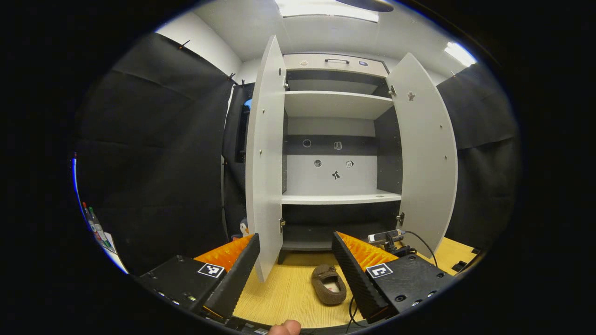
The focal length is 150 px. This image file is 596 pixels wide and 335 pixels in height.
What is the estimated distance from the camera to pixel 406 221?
0.39 meters

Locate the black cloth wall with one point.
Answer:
(153,153)

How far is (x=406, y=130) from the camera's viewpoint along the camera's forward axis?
0.42 metres

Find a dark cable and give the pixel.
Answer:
(428, 246)

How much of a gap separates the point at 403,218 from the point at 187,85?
1.35m

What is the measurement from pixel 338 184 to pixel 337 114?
41.5 centimetres

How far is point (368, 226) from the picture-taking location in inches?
24.41

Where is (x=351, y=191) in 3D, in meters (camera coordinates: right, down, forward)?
(0.293, 0.136, 0.757)

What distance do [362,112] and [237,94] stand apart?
3.523 ft

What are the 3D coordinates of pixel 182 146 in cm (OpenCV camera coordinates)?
(-65.0, -15.1, 65.5)

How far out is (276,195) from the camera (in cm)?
42.4

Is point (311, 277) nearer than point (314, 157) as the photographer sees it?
Yes

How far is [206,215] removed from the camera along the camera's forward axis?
2.653 feet

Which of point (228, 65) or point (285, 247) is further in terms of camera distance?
point (228, 65)

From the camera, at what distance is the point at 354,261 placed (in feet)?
0.27

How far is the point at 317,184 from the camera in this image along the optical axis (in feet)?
2.53

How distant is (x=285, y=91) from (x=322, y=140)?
346 millimetres

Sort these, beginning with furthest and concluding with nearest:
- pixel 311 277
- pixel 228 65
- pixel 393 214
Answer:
1. pixel 228 65
2. pixel 393 214
3. pixel 311 277

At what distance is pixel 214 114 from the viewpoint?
0.89 meters
